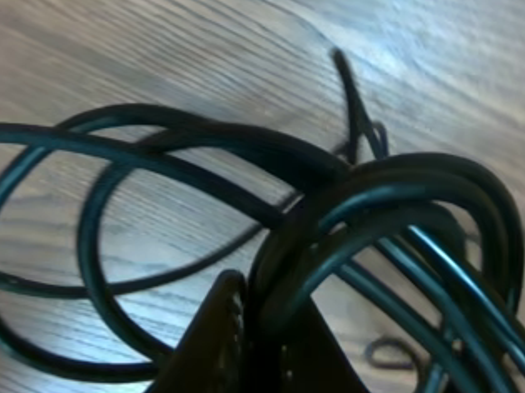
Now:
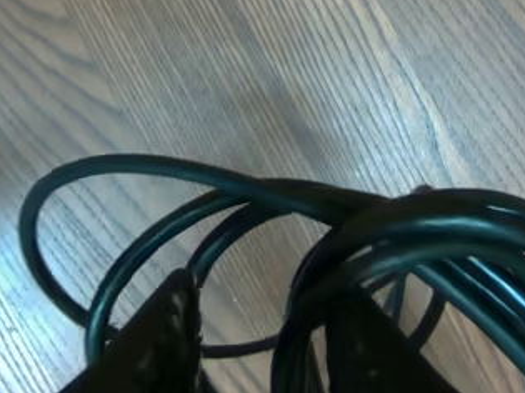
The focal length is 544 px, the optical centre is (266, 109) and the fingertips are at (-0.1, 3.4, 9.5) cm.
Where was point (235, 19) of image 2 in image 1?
[80, 53]
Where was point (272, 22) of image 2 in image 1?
[110, 34]
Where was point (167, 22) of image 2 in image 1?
[29, 97]
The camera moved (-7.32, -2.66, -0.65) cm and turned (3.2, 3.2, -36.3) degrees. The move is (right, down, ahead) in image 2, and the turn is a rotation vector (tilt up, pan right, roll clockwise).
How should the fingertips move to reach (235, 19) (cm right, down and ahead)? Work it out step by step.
In image 1: (80, 53)
Lens distortion: small
With the camera's turn undone = (80, 53) rotated by (-3.2, -3.2, 36.3) degrees = (111, -28)
Parallax in x = 111 - 235 = -124 px
Pixels from centre = 111 - 266 = -155 px
Depth = (focal length * move right - pixels from centre * move ahead) / parallax = (544 * (-7.32) - (-155) * (-0.65)) / (-124) = (-3982.08 - 100.75) / (-124) = -4082.83 / (-124) = 32.9 cm
Right of the camera = (x - centre x) * depth / focal length = (235 - 266) * 32.9 / 544 = -1.9 cm
Down from the camera = (y - centre y) * depth / focal length = (19 - 109) * 32.9 / 544 = -5.4 cm
From the fingertips = (right, down, depth) - fingertips = (-1.9, -5.4, 32.9) - (-0.1, 3.4, 9.5) = (-1.8, -8.8, 23.4) cm
If I closed now, would that point be between the fingertips? no
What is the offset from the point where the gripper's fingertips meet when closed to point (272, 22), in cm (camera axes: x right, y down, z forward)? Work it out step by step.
In image 1: (110, 34)
Lens distortion: small
With the camera's turn undone = (110, 34) rotated by (-3.2, -3.2, 36.3) degrees = (147, -25)
Parallax in x = 147 - 272 = -125 px
Pixels from centre = 147 - 266 = -119 px
Depth = (focal length * move right - pixels from centre * move ahead) / parallax = (544 * (-7.32) - (-119) * (-0.65)) / (-125) = (-3982.08 - 77.35) / (-125) = -4059.43 / (-125) = 32.5 cm
Right of the camera = (x - centre x) * depth / focal length = (272 - 266) * 32.5 / 544 = 0.4 cm
Down from the camera = (y - centre y) * depth / focal length = (22 - 109) * 32.5 / 544 = -5.2 cm
From the fingertips = (right, down, depth) - fingertips = (0.4, -5.2, 32.5) - (-0.1, 3.4, 9.5) = (0.5, -8.6, 23.0) cm
If I closed now, would that point be between the fingertips? no
